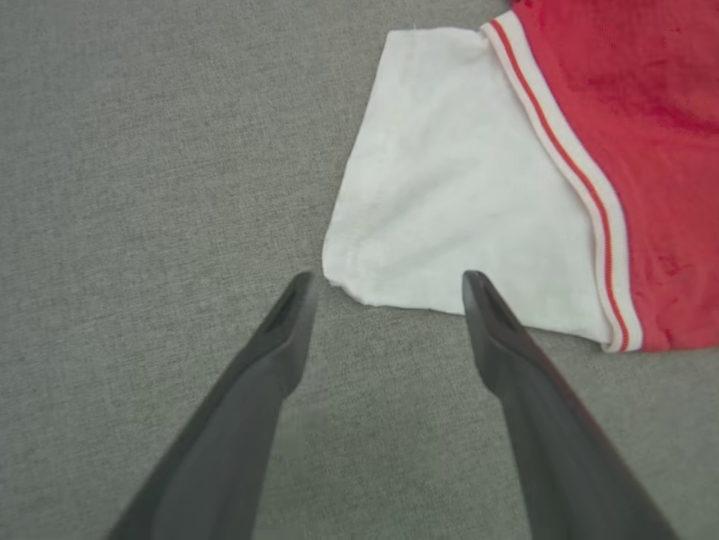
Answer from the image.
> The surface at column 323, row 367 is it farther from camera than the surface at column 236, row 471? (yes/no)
yes
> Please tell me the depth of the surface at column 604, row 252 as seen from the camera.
roughly 15.3 centimetres
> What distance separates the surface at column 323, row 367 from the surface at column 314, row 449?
roughly 3.1 centimetres
